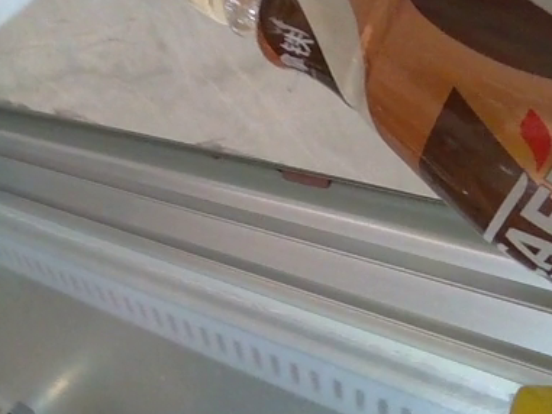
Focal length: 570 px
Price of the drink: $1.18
Prompt: From the camera, how far is the spot near (118, 44)? In mm, please.
Response: Roughly 197 millimeters

Prompt: How far is the brown bottle near (452, 44) from me, looking through this camera? In mm, please.
Response: Roughly 97 millimeters

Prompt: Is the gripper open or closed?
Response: The gripper's jaws can't be clearly seen, so it's not possible to tell.

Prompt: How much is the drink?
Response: $1.18

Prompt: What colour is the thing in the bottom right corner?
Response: Yellow

Prompt: Is pixel (274, 332) set back farther from the camera than pixel (390, 246)?
Response: Yes

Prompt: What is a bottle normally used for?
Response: Holding liquids

Prompt: Order pixel (242, 277) and pixel (448, 258) by distance to the camera: which is closest?
Response: Pixel (448, 258)

